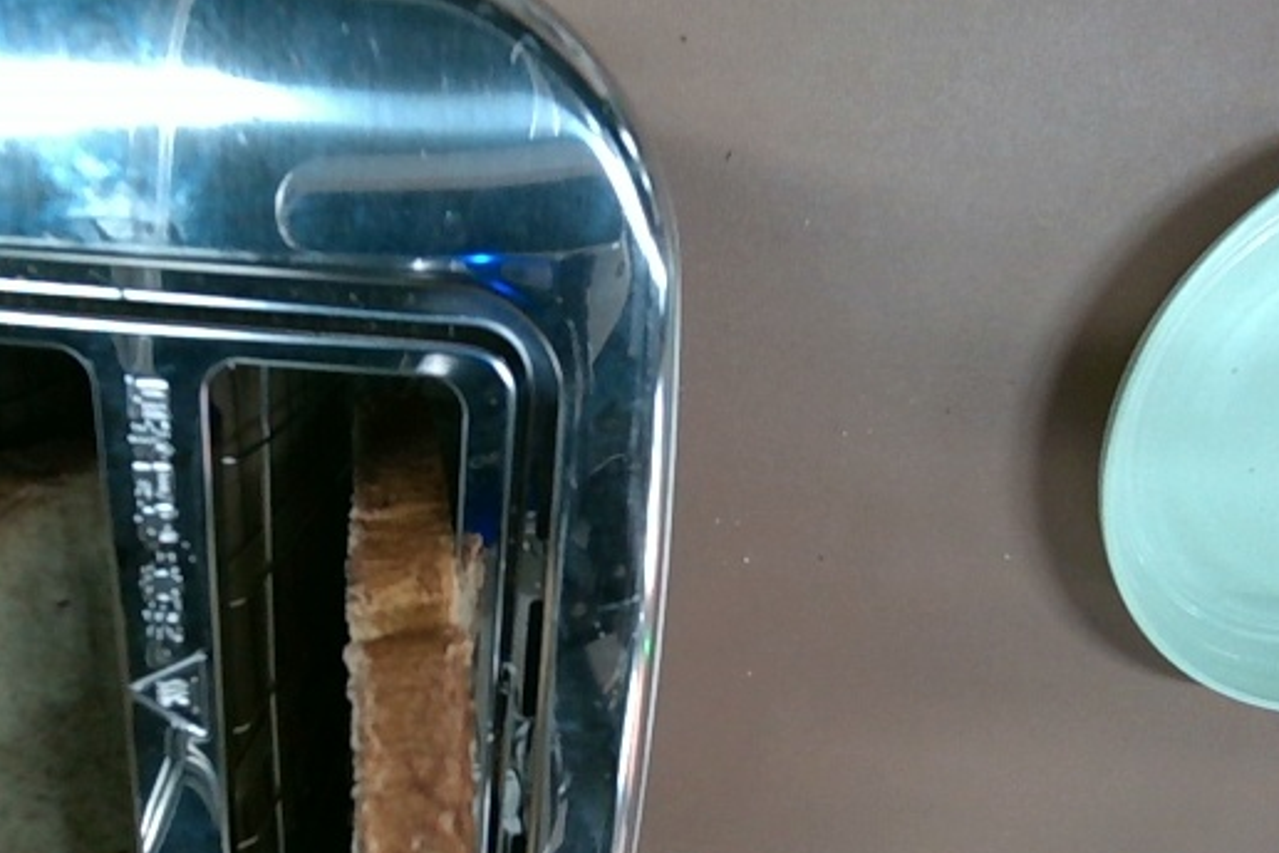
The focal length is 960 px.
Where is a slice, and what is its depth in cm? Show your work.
Position in the image: (412, 583)
Opposite edges: (354, 761), (471, 762)
Size in the image = √((471 - 354)² + (762 - 761)²) = 117 px
True size ≈ 1.5 cm
Depth = focal length · true size / size in the image = 960 · 1.5 / 117 = 12.3 cm
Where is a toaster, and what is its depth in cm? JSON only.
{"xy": [147, 197], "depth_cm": 12.1}
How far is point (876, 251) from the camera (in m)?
0.304
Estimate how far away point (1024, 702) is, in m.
0.362
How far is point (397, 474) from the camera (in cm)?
14.8
